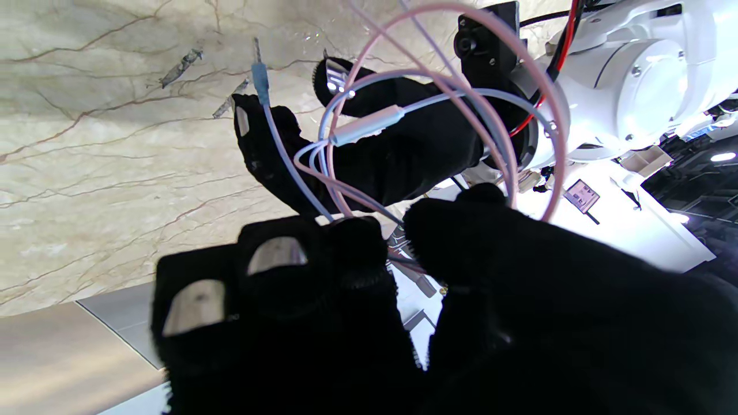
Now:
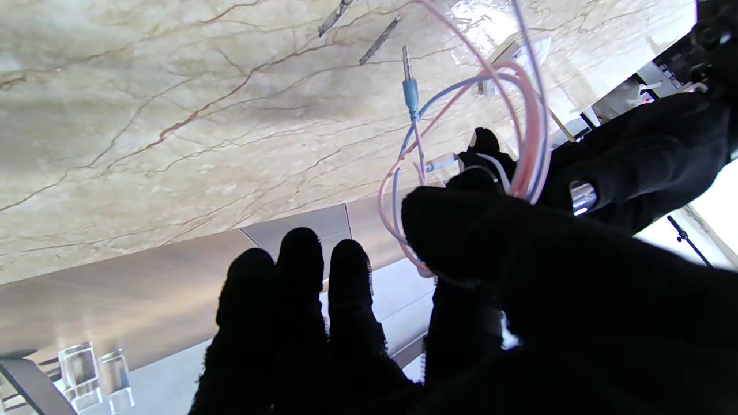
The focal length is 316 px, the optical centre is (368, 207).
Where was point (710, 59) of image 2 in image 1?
moved
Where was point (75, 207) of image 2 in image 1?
out of view
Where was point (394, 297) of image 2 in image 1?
hidden
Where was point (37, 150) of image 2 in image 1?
out of view
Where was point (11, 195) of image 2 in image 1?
out of view
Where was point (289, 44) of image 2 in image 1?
[127, 92]
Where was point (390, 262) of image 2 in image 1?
hidden
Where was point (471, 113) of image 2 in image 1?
hidden
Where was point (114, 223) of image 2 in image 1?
out of view
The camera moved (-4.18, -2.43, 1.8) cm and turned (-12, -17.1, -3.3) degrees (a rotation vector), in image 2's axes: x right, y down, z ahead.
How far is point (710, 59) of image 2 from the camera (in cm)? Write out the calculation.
In image 1: it moved, so can't triangulate
Depth by eye ≈ 17.4 cm
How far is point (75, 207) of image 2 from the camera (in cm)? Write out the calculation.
In image 1: out of view, so can't triangulate
Depth by eye ≈ 27.1 cm
